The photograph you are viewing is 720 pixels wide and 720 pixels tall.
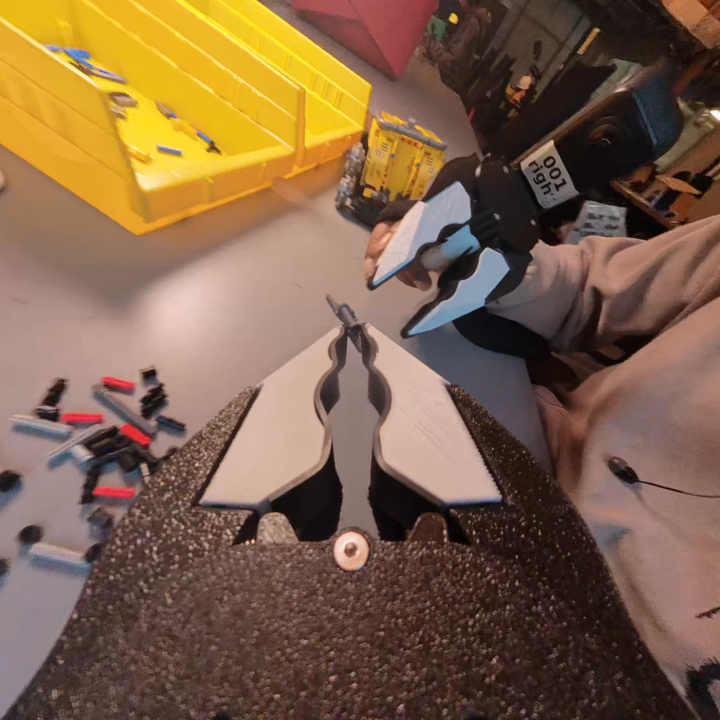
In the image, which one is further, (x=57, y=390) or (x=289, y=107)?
(x=289, y=107)

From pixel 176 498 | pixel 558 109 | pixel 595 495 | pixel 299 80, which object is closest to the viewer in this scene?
pixel 176 498

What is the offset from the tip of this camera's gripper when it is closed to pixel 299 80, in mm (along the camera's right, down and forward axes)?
(-95, -428, 326)

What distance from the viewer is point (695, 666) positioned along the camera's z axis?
0.612 ft

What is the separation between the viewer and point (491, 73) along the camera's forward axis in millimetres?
3451

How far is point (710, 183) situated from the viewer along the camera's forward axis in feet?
10.680

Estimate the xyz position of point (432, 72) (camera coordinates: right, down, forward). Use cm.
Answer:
(29.7, -118.0, 124.2)

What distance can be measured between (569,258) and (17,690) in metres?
0.522

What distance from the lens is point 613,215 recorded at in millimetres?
2506

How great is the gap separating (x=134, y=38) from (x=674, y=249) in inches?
24.42

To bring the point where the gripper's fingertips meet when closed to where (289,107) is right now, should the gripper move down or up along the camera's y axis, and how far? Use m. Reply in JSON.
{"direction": "up", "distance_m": 0.252}

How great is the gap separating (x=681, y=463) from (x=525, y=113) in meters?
1.386

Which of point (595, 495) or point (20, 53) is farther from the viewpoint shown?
point (595, 495)

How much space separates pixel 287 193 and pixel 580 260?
1.236ft

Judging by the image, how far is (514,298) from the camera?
1.166ft

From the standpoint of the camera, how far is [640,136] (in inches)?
6.27

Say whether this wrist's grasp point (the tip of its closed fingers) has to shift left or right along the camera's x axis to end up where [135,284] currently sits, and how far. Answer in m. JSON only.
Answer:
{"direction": "left", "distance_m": 0.165}

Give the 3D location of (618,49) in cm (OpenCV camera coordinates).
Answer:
(370.7, -444.2, 432.4)

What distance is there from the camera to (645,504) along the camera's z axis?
235 millimetres

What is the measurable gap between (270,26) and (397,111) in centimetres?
31.3

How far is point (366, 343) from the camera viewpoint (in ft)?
0.416

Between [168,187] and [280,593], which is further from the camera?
[168,187]

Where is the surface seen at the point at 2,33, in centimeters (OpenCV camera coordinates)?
(-19.4, -17.7, 16.4)

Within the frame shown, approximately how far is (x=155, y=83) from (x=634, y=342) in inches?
25.24

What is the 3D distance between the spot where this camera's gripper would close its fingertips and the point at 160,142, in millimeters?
348

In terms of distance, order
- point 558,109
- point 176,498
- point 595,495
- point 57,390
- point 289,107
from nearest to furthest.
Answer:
point 176,498, point 57,390, point 595,495, point 289,107, point 558,109

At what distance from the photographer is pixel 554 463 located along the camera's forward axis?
30.6 centimetres
